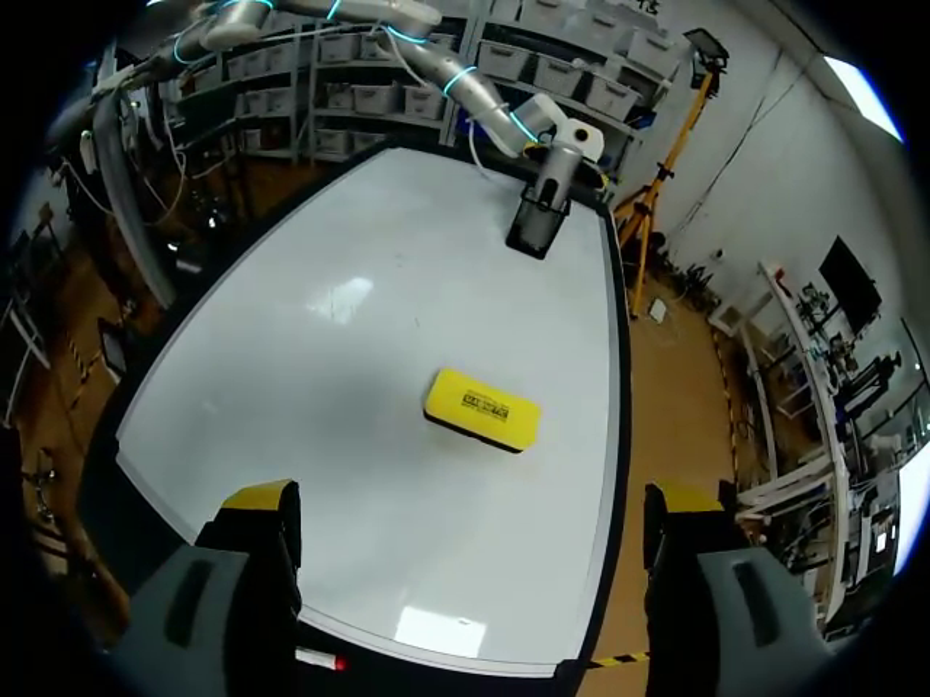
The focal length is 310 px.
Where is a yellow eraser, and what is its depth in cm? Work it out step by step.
Location: (467, 405)
Edge pixels: (431, 391), (535, 433)
Apparent span = sqrt((535 - 431)**2 + (433 - 391)**2) = 112 px
Physical span ~ 10.9 cm
Distance from the camera = focal length * physical span / apparent span = 310 * 10.9 / 112 = 30.2 cm
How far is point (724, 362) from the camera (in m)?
1.751
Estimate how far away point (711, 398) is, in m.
1.512
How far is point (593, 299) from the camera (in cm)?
46.2
